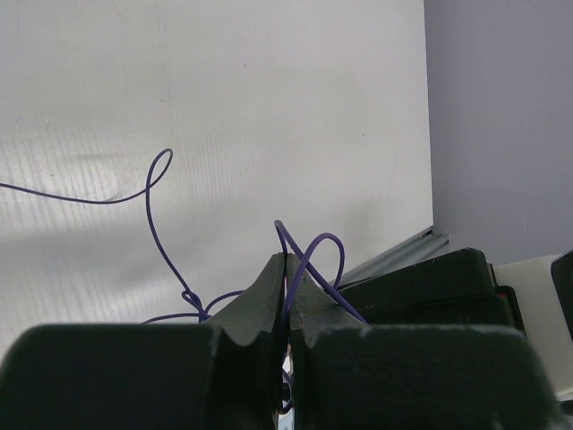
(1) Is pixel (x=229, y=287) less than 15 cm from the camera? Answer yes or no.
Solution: No.
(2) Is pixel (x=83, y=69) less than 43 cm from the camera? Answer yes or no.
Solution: Yes.
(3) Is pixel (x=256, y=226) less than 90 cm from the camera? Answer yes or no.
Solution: Yes.
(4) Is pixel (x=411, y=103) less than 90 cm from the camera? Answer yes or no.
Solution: Yes.
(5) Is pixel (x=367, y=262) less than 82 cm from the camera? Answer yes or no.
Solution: Yes.
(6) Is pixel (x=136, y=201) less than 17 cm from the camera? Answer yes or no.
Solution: No.
